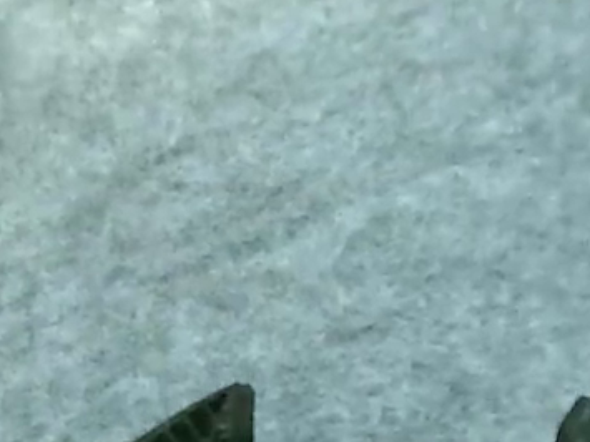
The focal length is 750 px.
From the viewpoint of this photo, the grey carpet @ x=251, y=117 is 13.6 centimetres away.
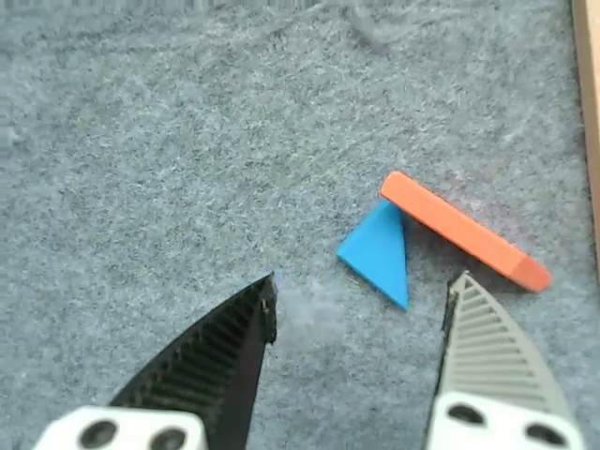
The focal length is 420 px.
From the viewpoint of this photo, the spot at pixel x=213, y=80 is 15.2 centimetres away.
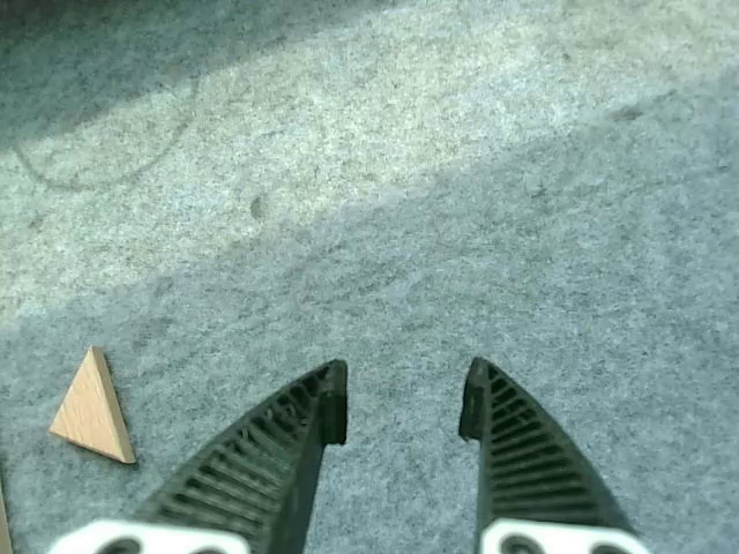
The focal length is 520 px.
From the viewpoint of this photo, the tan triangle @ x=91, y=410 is 19.1 centimetres away.
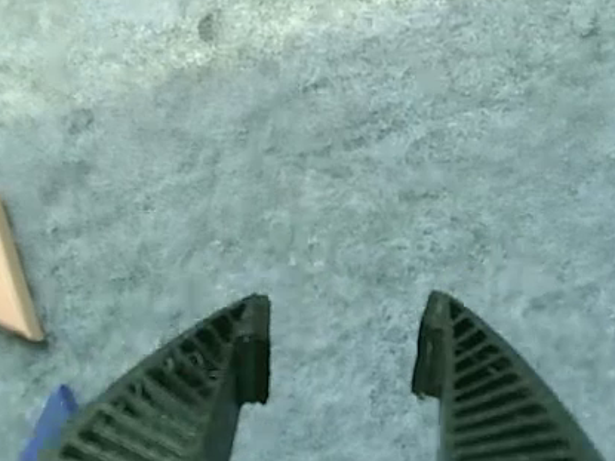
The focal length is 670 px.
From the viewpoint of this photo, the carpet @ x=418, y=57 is 20.0 centimetres away.
